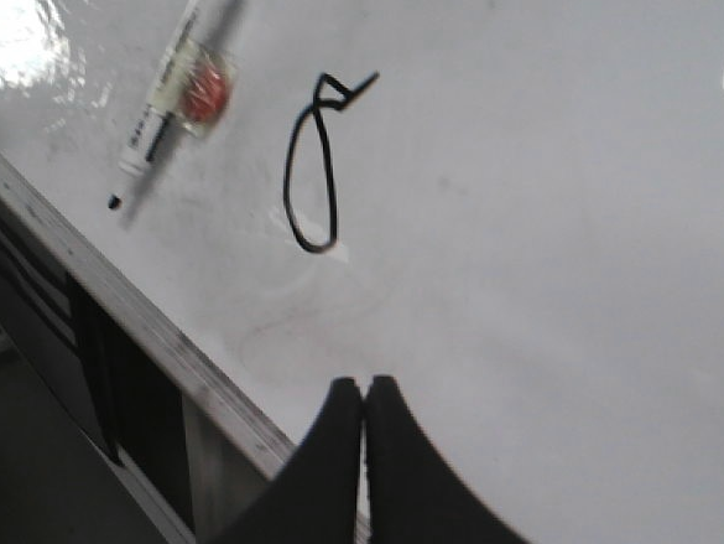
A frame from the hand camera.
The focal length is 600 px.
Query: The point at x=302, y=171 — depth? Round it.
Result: It's roughly 29 cm from the lens.
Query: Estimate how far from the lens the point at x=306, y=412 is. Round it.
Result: Its depth is about 27 cm.
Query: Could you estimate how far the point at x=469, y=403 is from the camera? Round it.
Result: 24 cm or so.
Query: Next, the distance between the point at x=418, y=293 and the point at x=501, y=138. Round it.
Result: approx 7 cm
